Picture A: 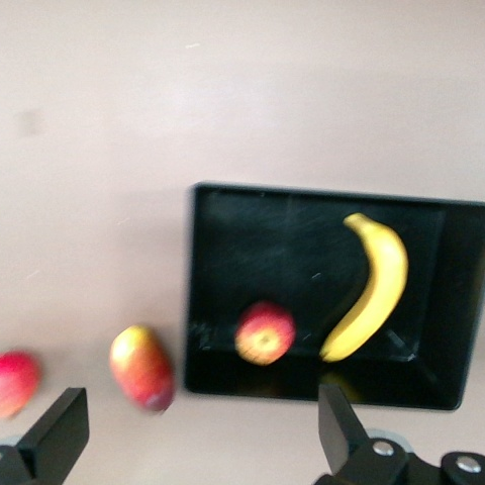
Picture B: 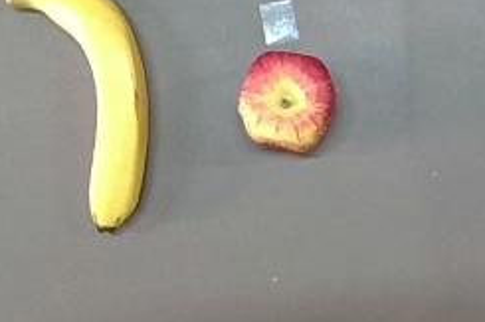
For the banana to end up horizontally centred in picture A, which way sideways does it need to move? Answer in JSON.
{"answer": "left"}
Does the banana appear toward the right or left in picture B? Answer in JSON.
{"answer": "left"}
